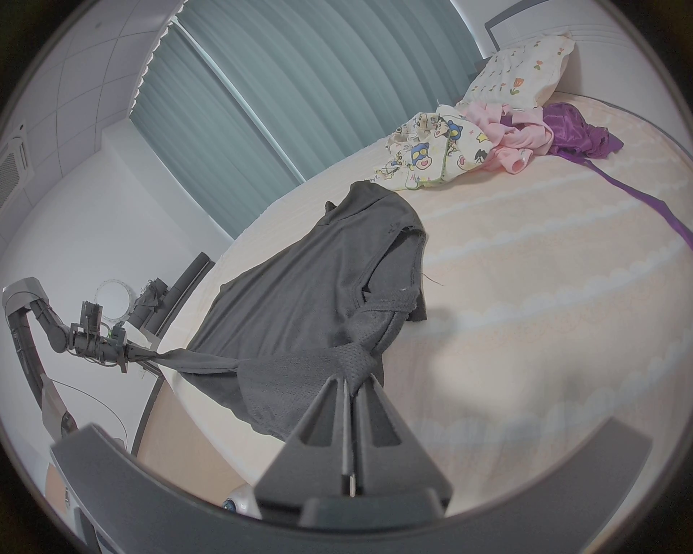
Which is nearer to us in this shot, the point at x=387, y=206 or the point at x=249, y=353? the point at x=249, y=353
Need depth of the point at x=310, y=189 from the camera. 35.3 inches
Which one's further back, the point at x=187, y=223 or the point at x=230, y=172? the point at x=187, y=223
